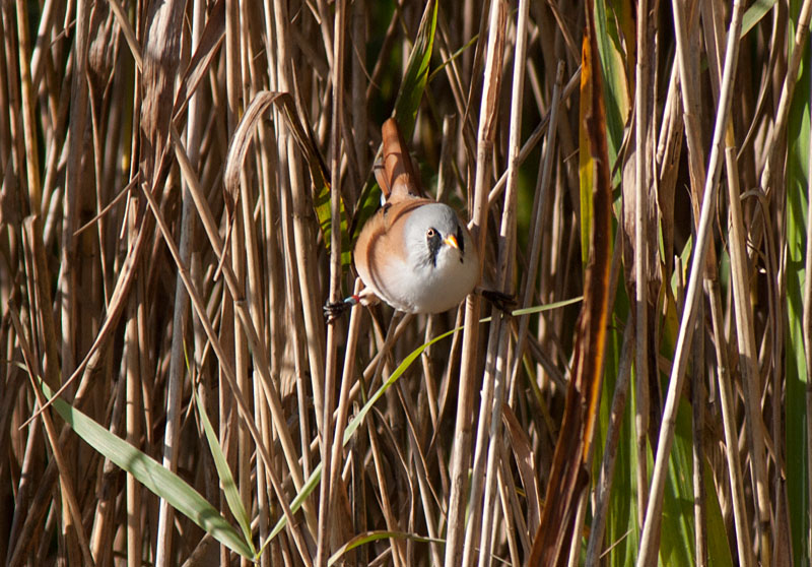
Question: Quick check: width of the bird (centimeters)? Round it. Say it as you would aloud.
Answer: six centimetres

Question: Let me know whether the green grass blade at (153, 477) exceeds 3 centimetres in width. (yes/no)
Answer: no

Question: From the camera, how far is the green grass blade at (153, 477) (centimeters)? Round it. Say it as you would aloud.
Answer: sixty centimetres

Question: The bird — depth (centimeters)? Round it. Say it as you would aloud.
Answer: sixty-three centimetres

